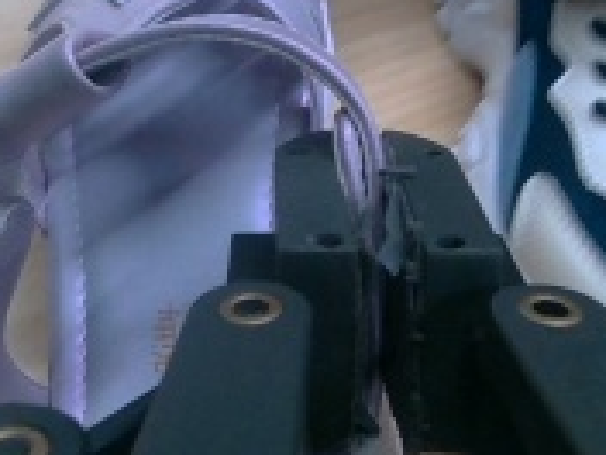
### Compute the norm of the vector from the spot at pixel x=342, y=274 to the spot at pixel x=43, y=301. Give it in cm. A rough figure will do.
It comes to 13cm.

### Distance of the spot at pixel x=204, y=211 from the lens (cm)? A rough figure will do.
It's about 14cm away.

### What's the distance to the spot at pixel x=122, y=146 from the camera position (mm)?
The spot at pixel x=122, y=146 sits about 135mm away.

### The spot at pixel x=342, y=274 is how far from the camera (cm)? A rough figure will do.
Somewhere near 8cm.

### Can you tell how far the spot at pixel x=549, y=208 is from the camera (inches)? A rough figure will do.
About 8in.

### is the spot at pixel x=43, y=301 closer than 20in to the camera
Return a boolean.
true

